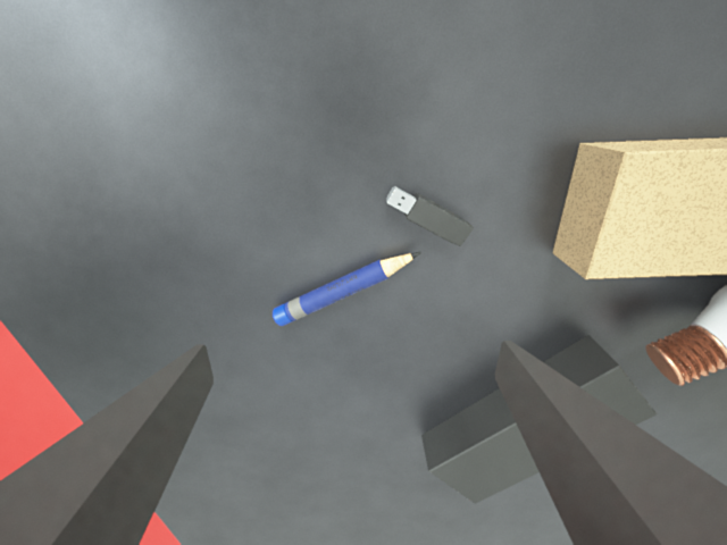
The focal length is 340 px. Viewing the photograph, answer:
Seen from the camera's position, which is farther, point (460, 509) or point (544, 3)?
point (460, 509)

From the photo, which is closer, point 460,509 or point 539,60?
point 539,60

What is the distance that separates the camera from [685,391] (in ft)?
0.78

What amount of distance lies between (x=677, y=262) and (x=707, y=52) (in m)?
0.09

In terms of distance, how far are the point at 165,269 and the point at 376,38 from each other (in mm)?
157

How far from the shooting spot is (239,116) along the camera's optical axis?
0.497ft

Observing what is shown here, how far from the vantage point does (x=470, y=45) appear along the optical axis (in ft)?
0.46

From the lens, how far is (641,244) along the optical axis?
0.15 m

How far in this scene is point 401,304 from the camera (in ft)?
0.66

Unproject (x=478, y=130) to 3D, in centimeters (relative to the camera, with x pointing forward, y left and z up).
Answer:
(15.6, -5.4, 6.6)

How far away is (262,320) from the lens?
203 mm

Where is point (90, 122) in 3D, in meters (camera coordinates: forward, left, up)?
(0.152, 0.123, 0.068)

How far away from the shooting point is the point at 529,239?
182 millimetres

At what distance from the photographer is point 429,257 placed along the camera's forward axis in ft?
0.61

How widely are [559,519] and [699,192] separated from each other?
12.47 inches

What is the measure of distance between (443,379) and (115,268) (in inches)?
8.27

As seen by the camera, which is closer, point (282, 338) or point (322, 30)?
point (322, 30)
